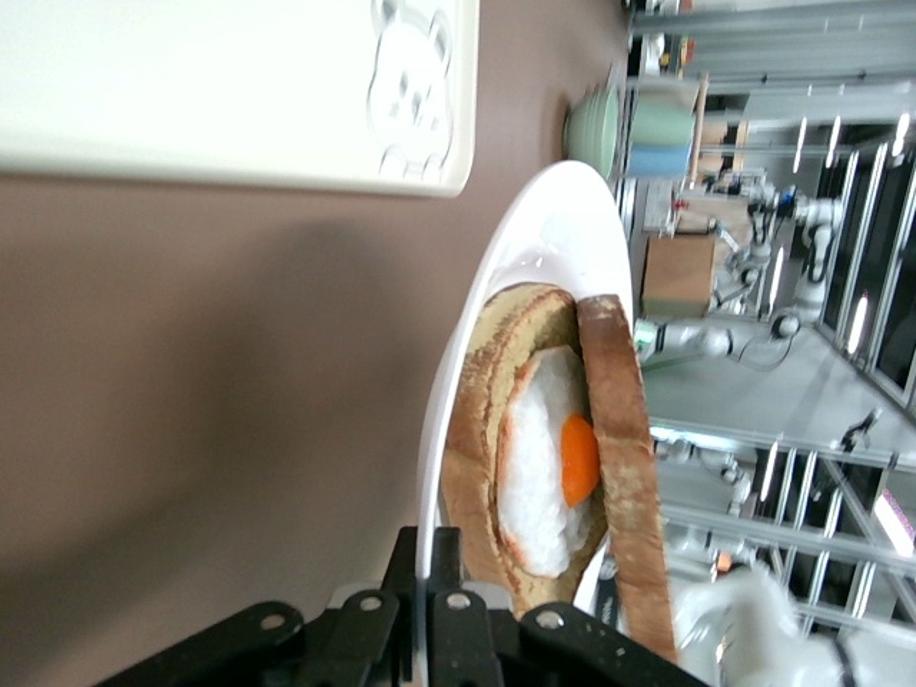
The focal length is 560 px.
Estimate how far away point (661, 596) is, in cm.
20.3
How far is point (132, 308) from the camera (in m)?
0.18
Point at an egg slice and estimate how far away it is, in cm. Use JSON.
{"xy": [548, 447], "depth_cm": 20.0}
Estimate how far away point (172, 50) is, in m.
0.18
